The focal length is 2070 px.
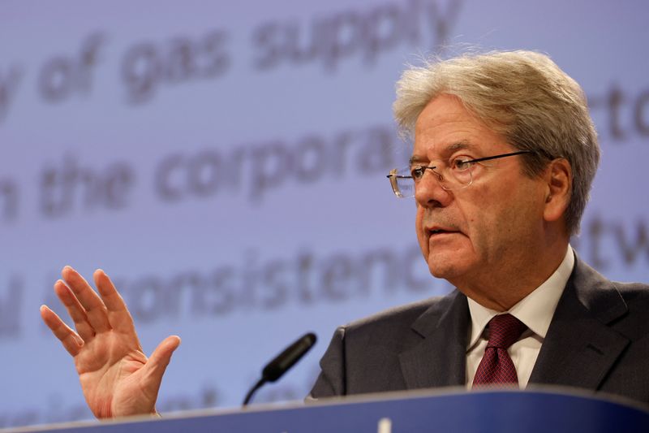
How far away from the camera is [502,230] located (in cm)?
502

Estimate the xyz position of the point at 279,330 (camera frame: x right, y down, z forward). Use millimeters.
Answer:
(-160, 404, 7367)

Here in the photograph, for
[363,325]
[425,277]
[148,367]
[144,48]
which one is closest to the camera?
[148,367]

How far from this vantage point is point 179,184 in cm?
808

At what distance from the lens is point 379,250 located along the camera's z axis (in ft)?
23.9

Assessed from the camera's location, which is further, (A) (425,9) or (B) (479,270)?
(A) (425,9)

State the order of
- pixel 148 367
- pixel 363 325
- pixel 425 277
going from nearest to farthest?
1. pixel 148 367
2. pixel 363 325
3. pixel 425 277

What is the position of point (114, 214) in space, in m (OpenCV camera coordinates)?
(-0.83, -0.01, 8.24)

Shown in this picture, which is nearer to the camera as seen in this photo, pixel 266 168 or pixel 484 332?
pixel 484 332

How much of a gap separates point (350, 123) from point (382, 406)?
4.50m

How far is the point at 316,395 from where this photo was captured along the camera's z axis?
523 cm

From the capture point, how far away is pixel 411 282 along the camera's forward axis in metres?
7.10

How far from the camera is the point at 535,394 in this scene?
3045mm

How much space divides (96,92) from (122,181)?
1.74ft

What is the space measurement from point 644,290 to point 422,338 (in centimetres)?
58

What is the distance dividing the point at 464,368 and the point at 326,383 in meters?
0.47

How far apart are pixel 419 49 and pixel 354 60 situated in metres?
0.39

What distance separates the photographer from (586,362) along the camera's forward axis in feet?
15.5

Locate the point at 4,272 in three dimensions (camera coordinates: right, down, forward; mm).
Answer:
(-1307, 229, 8469)

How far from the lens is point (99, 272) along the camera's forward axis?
15.1 ft

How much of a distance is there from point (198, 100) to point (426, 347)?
3320 mm

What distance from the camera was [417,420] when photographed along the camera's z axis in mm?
3109

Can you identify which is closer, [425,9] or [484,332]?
[484,332]
